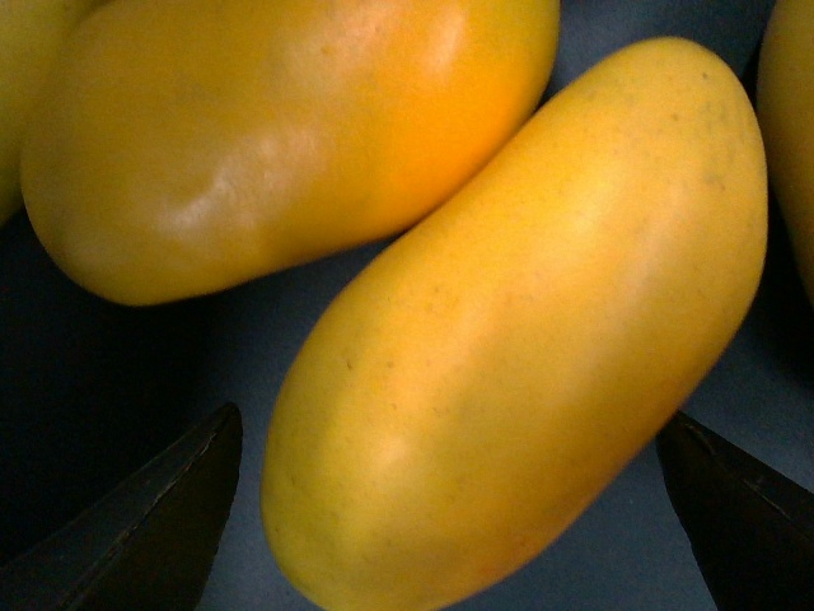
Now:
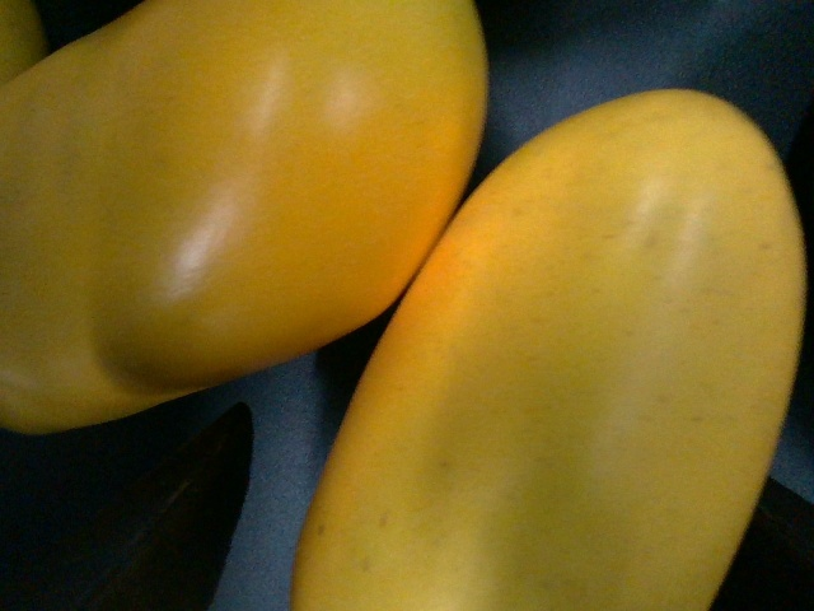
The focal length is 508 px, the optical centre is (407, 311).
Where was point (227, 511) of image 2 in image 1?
on the gripper
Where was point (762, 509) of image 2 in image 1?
on the gripper
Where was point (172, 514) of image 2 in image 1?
on the gripper
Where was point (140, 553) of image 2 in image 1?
on the gripper
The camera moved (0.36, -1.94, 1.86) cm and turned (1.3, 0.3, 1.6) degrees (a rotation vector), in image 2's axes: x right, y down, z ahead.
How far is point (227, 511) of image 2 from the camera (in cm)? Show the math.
Match in image 1: it moves with the camera, so can't triangulate
Depth: about 8.7 cm
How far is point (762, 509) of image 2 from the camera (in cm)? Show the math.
Match in image 1: it moves with the camera, so can't triangulate
Depth: about 7.2 cm
